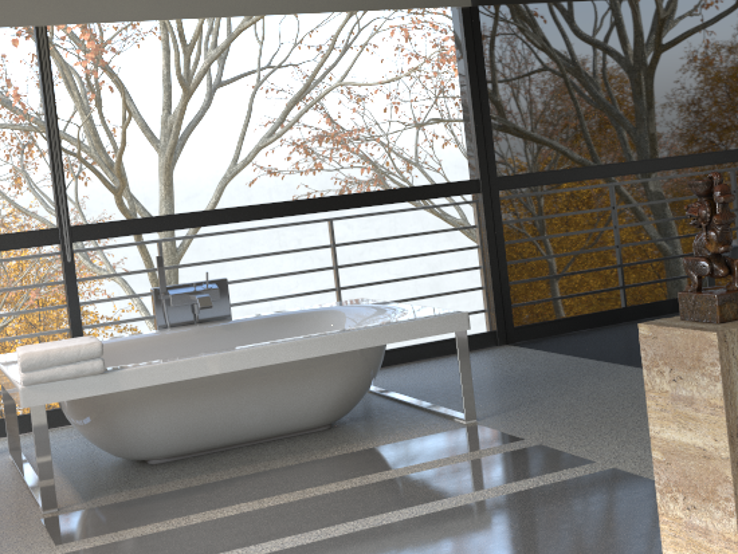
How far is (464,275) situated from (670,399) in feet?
21.7

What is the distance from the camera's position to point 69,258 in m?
6.63

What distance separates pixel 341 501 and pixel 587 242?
2.74 m

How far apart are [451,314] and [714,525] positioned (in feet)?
8.41

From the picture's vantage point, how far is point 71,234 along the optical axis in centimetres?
665

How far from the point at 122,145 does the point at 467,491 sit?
13886mm

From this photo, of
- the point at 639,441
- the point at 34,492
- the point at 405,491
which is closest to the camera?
the point at 405,491

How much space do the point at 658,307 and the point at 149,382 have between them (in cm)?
264

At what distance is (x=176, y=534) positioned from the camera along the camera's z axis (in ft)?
14.0

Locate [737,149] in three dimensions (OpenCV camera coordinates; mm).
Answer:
(1672, -576, 5290)

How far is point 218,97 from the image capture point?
8631 mm

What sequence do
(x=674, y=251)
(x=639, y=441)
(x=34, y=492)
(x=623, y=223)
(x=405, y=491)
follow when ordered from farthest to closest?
(x=623, y=223) > (x=674, y=251) > (x=34, y=492) > (x=639, y=441) > (x=405, y=491)

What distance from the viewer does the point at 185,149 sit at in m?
8.46

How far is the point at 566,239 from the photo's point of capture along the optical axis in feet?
22.3

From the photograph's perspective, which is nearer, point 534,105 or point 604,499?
point 604,499

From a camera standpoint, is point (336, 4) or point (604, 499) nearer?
point (604, 499)

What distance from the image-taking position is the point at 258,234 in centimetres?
867

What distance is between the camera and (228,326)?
6212 millimetres

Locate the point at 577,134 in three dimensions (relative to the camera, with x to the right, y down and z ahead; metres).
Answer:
(1.16, -0.79, 6.52)

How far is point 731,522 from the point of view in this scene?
2853mm

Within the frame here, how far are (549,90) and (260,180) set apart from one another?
2738mm

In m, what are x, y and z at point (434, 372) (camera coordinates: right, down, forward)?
(0.38, 0.55, 6.95)
